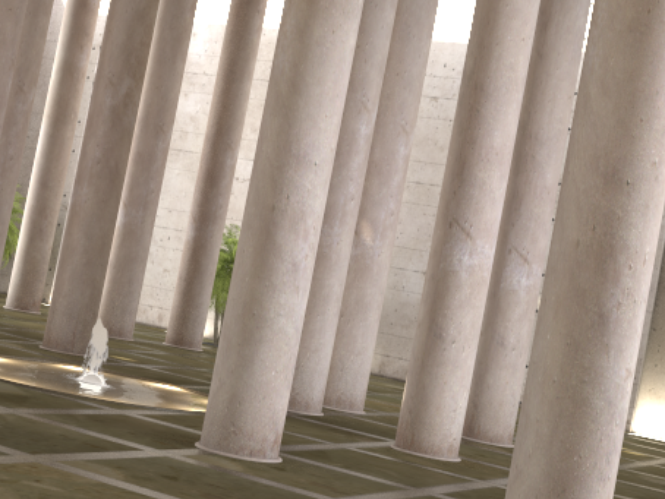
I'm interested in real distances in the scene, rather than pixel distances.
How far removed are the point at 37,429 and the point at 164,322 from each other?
22.2 metres

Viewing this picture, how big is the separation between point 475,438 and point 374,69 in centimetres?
561

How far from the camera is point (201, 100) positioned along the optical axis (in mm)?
34407

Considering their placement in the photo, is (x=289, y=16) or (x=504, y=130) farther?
(x=504, y=130)

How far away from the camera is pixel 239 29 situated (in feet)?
91.9

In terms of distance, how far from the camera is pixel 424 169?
3132 cm

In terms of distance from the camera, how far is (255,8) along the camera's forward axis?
28.1m

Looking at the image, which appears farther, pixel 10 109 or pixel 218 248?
pixel 218 248

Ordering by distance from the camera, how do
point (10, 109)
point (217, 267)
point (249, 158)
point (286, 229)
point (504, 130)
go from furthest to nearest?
point (249, 158)
point (217, 267)
point (10, 109)
point (504, 130)
point (286, 229)

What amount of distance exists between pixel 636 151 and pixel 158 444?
215 inches

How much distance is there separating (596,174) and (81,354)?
12735 mm

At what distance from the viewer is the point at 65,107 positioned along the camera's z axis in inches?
1189

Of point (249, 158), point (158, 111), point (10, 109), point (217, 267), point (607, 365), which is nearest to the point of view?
point (607, 365)

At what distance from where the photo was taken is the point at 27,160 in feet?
121

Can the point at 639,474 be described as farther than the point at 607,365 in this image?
Yes

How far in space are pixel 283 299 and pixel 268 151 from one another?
57.9 inches

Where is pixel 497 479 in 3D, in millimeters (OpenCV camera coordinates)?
(1885, 2635, 15038)

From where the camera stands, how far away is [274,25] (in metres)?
33.7

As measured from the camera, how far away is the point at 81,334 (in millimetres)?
20877

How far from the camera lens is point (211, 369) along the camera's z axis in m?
23.3

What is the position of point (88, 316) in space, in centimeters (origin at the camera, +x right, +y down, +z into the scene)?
(-395, 109, 2093)

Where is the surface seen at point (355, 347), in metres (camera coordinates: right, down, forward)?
(0.34, 1.51, 20.05)

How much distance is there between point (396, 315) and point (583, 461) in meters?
21.4
